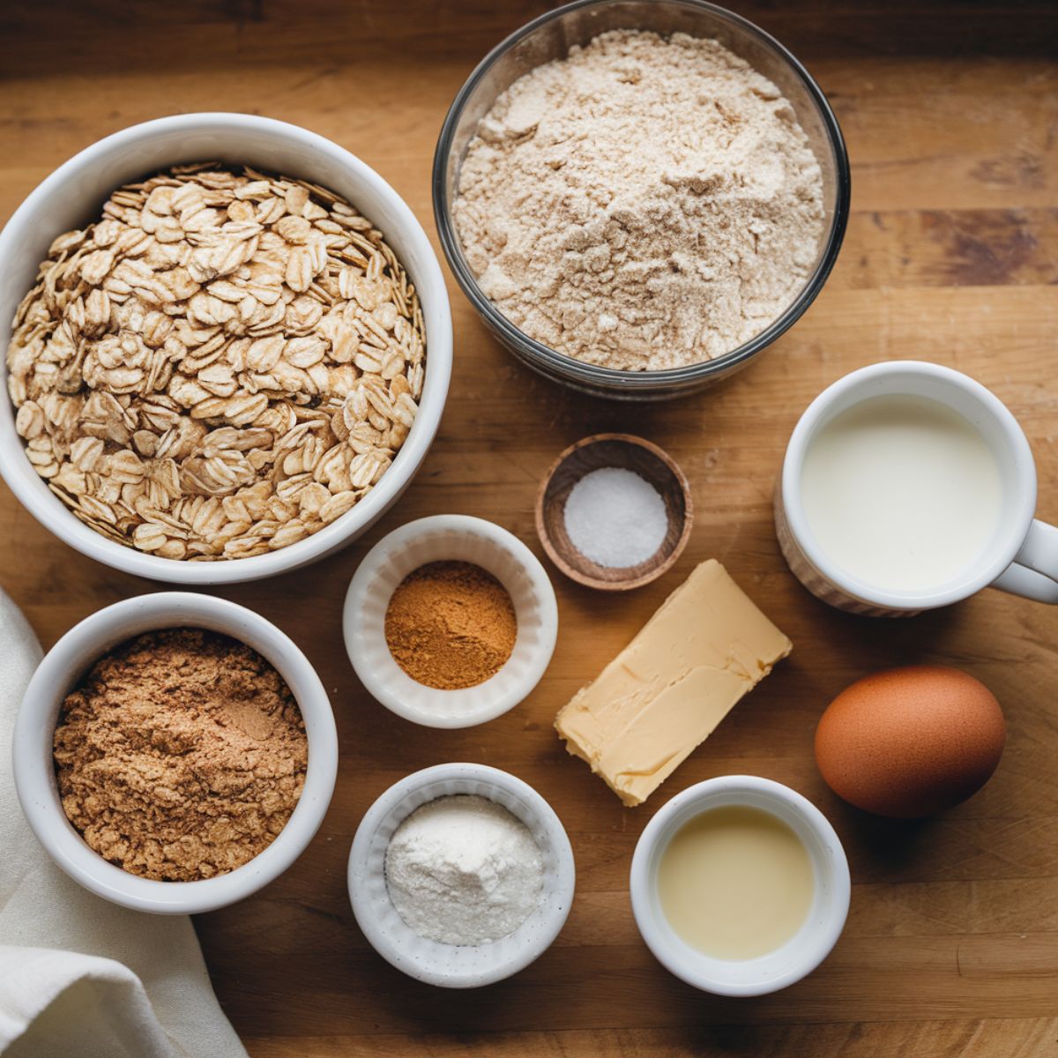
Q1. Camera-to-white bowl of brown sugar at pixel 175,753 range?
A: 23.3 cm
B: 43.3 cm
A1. B

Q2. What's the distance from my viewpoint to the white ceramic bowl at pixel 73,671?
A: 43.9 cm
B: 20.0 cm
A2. A

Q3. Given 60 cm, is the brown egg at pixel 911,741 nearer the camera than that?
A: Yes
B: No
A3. A

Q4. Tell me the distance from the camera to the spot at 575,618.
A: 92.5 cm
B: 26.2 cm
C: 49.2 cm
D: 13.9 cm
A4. C

